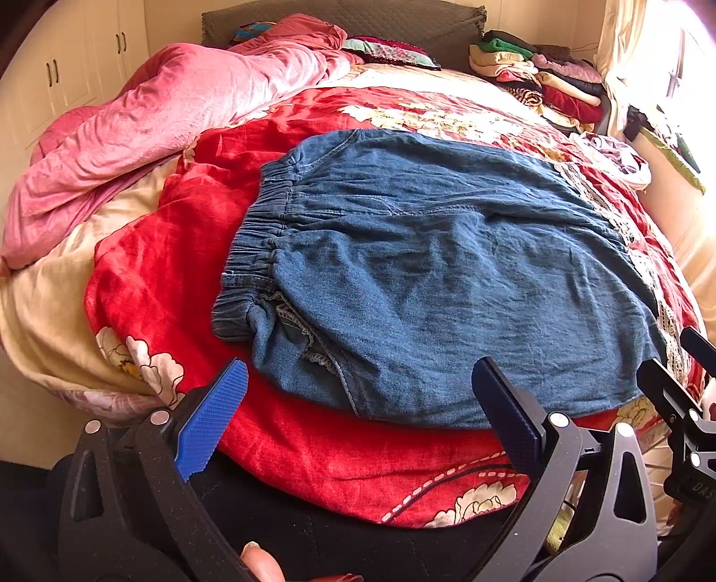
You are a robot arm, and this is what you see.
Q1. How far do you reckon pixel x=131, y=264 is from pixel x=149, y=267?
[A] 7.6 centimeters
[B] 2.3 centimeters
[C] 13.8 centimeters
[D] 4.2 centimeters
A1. [B] 2.3 centimeters

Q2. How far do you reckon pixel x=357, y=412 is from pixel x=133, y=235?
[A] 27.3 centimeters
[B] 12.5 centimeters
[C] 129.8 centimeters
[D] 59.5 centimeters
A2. [A] 27.3 centimeters

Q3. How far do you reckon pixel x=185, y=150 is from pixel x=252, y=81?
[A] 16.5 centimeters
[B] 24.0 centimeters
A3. [B] 24.0 centimeters

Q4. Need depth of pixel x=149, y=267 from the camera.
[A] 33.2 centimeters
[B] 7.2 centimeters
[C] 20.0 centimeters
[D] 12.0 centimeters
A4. [C] 20.0 centimeters

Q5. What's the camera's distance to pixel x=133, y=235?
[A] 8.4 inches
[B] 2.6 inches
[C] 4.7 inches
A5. [A] 8.4 inches

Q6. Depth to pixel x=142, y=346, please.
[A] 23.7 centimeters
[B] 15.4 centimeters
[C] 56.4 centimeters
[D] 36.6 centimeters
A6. [B] 15.4 centimeters

